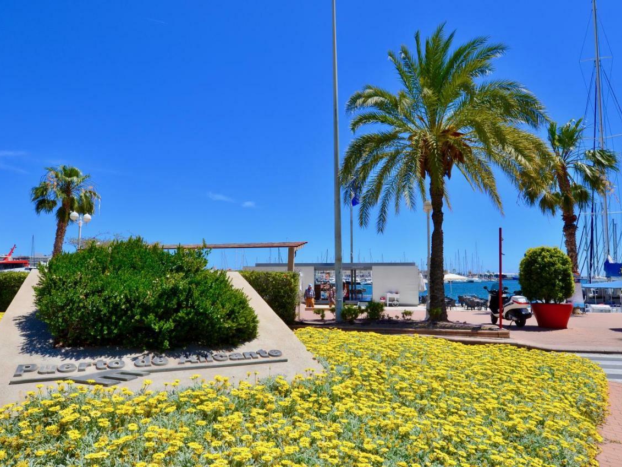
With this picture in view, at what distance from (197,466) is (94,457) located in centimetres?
71

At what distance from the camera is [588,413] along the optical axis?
5.90m

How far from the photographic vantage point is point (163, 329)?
6.15m

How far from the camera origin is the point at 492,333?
41.6 feet

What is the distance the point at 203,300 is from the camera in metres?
6.49

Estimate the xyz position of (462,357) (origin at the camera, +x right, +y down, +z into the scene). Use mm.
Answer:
(2676, 2180, 8096)

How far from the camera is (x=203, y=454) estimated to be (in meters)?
3.41

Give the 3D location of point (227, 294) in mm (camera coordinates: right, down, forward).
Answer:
(-1267, 936, 6942)

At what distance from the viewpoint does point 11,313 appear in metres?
7.05

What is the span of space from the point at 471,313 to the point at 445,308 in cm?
1031

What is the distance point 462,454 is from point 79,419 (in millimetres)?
3304

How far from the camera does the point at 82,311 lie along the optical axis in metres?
5.97

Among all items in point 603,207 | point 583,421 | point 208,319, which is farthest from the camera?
point 603,207

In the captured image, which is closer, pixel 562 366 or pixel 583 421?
pixel 583 421

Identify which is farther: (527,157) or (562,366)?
(527,157)

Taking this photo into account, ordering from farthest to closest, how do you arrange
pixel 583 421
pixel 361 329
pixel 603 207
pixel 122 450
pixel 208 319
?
pixel 603 207 → pixel 361 329 → pixel 208 319 → pixel 583 421 → pixel 122 450

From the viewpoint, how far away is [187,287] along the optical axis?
21.5ft

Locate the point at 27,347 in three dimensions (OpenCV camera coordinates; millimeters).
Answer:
(-3737, 1504, 5955)

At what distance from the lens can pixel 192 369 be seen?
19.1 ft

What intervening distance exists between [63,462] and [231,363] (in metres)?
2.86

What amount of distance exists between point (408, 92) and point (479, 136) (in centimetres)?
302

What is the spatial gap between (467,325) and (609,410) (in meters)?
7.55

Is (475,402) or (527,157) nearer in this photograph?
(475,402)
